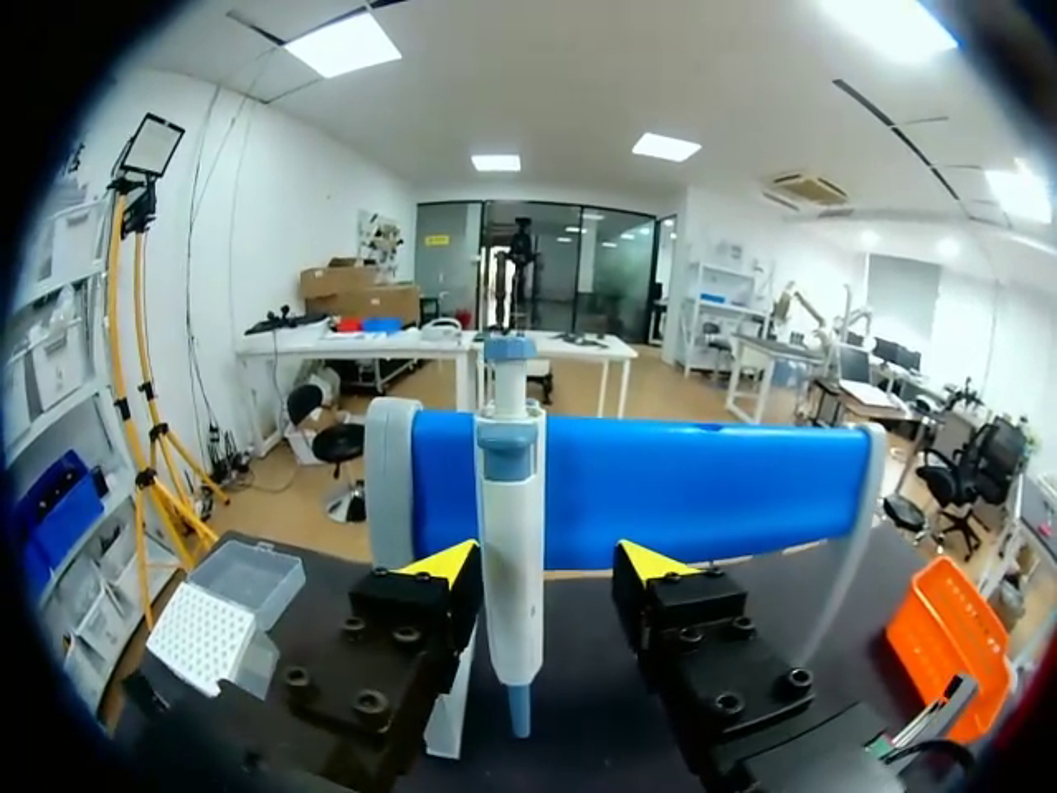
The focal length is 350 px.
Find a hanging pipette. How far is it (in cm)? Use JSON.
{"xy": [509, 547], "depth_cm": 11.2}
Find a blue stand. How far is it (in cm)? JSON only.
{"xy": [694, 486], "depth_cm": 14.7}
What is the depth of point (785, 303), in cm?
210.9
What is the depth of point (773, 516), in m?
0.151
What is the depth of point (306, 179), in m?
2.009
